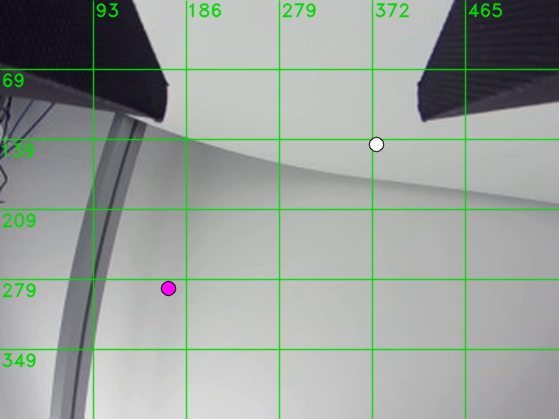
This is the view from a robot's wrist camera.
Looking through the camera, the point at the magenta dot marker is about 88.2 centimeters away.
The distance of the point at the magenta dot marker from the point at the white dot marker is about 55.3 centimeters.
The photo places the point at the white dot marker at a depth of 61.9 centimeters.
